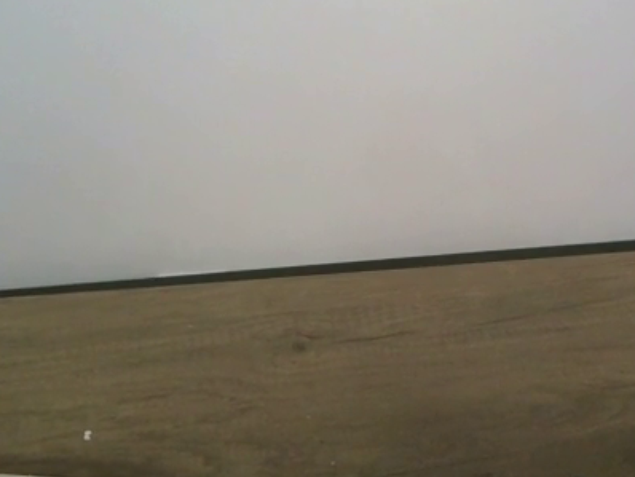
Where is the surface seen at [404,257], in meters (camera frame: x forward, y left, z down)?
(0.661, -0.093, 0.021)

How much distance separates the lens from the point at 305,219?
62.3 centimetres

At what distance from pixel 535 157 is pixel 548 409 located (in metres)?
0.25

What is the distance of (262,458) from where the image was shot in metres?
0.45

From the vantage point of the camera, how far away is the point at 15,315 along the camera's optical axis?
586 mm

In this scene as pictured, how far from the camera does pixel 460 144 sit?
1.918 ft

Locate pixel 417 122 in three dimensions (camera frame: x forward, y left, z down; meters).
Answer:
(0.568, -0.090, -0.104)

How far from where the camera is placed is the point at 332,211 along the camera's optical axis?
24.36 inches

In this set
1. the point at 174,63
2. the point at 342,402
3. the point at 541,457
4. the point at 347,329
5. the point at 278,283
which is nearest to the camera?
the point at 541,457

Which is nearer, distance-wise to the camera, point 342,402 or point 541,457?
point 541,457

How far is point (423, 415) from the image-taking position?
1.566 ft

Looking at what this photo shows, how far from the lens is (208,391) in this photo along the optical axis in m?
0.51

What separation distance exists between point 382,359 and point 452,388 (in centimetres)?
6.5

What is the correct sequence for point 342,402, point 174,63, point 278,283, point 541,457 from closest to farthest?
point 541,457
point 342,402
point 174,63
point 278,283

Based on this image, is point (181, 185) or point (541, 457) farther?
point (181, 185)

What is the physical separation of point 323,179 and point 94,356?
25.4cm

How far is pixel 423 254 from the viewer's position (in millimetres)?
661

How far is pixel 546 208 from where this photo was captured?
63.7 centimetres

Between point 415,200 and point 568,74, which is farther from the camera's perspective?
point 415,200

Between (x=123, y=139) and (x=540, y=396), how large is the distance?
1.346 feet

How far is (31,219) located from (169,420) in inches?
9.55

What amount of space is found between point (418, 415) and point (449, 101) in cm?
27.5

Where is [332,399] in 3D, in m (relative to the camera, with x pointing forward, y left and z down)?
(0.494, -0.012, 0.129)
